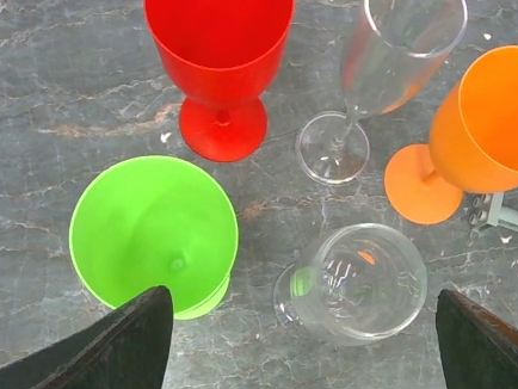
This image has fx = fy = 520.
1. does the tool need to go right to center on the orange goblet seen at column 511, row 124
yes
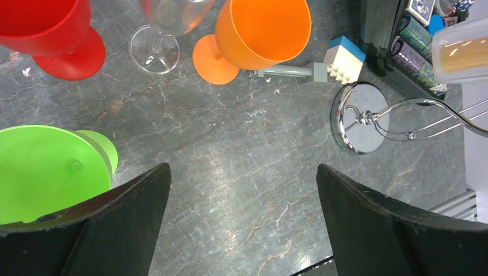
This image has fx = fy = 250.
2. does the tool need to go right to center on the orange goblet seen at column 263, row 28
yes
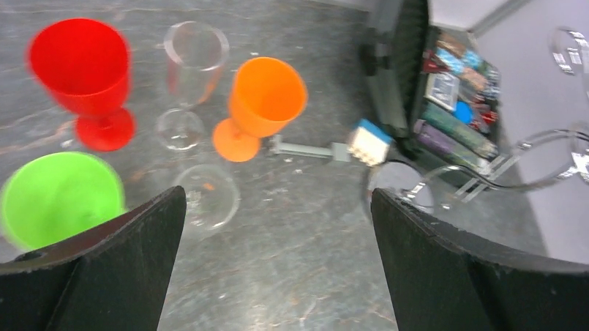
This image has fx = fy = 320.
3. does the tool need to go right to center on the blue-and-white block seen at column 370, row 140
yes
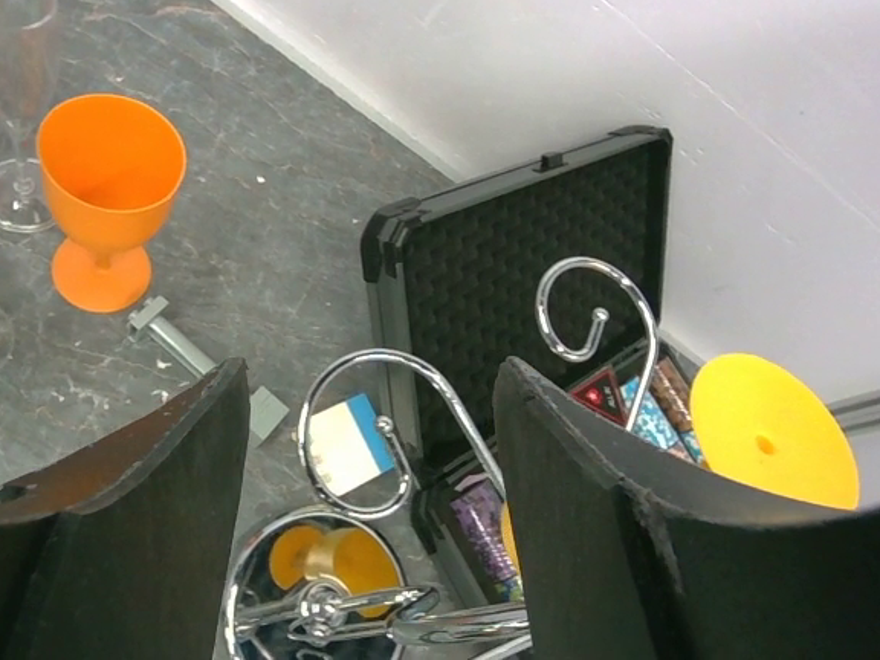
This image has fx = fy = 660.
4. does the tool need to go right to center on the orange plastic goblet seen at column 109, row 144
no
